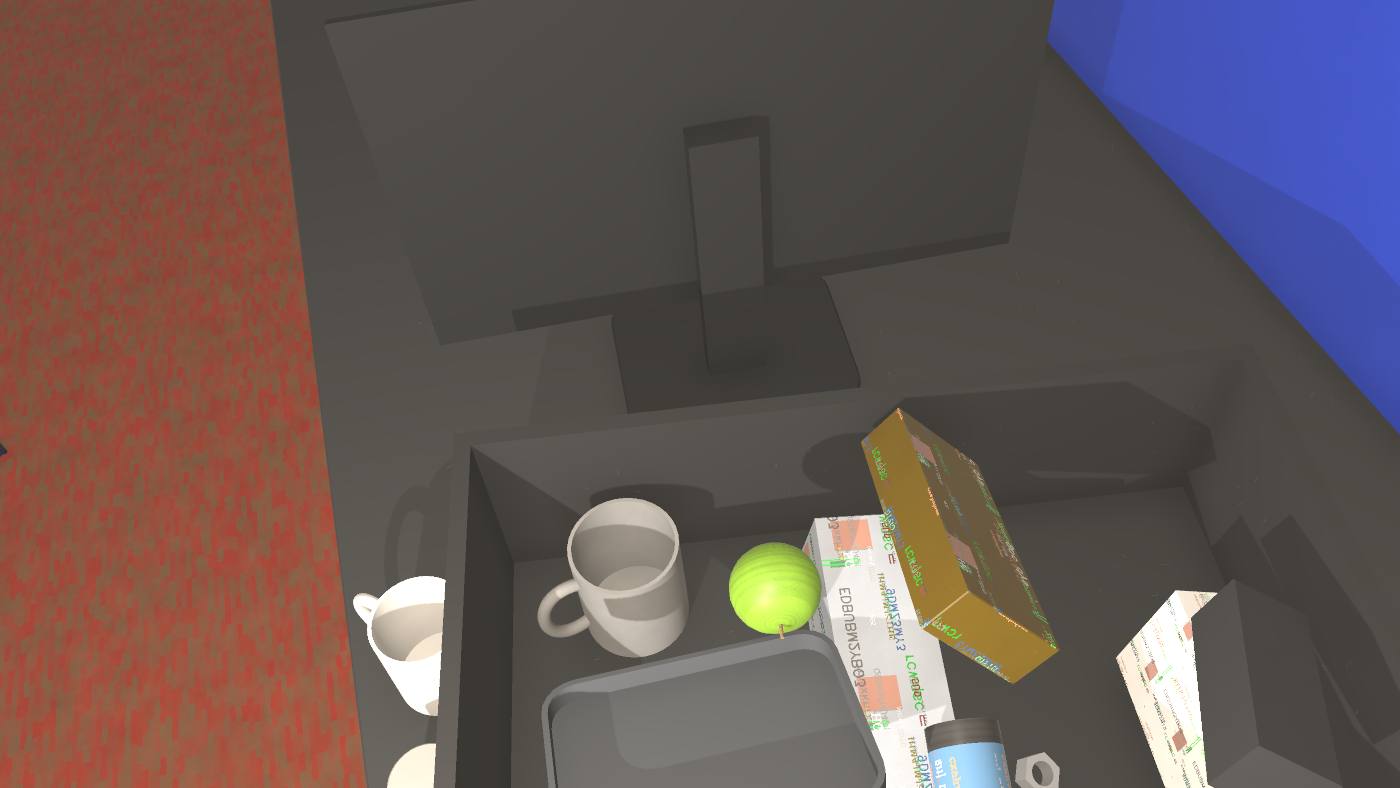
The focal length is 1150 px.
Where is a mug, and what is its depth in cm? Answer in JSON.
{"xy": [621, 562], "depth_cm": 95.7}
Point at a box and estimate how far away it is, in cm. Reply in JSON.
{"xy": [956, 550], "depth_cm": 72.4}
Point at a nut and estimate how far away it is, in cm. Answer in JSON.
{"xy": [1045, 768], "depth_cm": 80.9}
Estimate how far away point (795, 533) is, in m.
0.980
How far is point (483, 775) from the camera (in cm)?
77.0
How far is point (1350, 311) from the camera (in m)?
1.024
